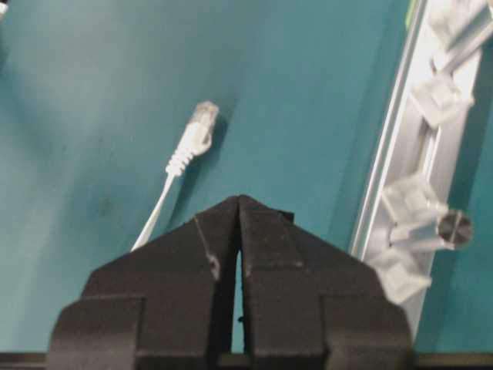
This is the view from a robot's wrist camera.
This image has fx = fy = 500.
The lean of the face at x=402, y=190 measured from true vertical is 75 deg.
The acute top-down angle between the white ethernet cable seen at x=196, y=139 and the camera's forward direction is 20 deg.
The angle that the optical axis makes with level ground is 78 deg.
